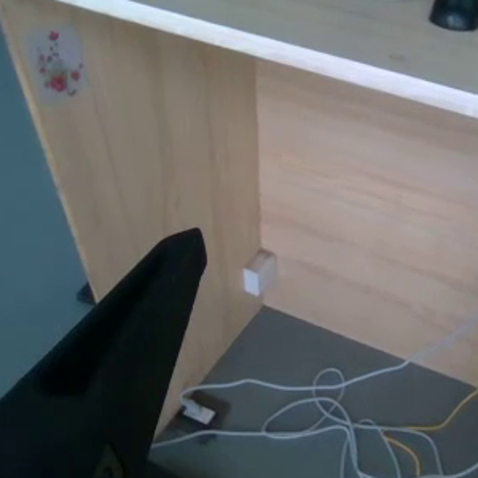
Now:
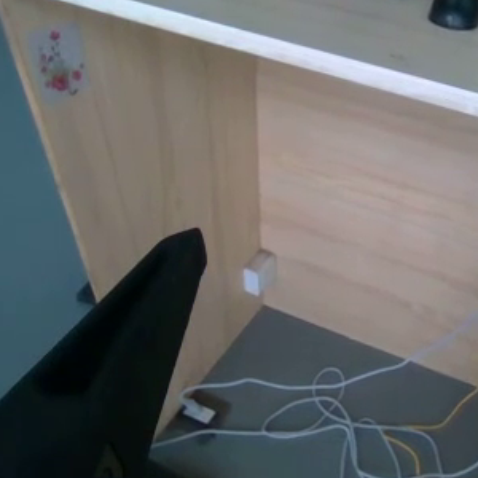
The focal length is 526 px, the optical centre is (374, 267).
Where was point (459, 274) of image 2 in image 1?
[459, 275]
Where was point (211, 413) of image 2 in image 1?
[210, 414]
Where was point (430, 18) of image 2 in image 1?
[431, 19]
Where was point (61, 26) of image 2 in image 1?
[59, 26]
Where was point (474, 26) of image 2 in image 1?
[475, 27]
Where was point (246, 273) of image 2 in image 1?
[246, 273]
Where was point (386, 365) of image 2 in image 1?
[386, 366]
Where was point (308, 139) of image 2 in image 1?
[308, 139]
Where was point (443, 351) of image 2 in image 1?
[443, 352]
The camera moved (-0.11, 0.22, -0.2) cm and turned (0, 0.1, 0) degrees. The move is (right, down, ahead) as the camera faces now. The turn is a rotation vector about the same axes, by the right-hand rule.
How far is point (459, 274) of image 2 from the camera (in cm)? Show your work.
In image 1: (459, 275)
Lens distortion: small
Without the rotation = (459, 275) rotated by (0, -0.1, 0) degrees = (458, 275)
Parallax in x = 458 - 459 = -1 px, too small to triangulate
Depth ≈ 111.6 cm
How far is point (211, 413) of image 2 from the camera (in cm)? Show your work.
In image 1: (210, 414)
Lens distortion: small
Without the rotation = (210, 414) rotated by (0, -0.1, 0) degrees = (209, 414)
Parallax in x = 209 - 211 = -2 px, too small to triangulate
Depth ≈ 122.7 cm
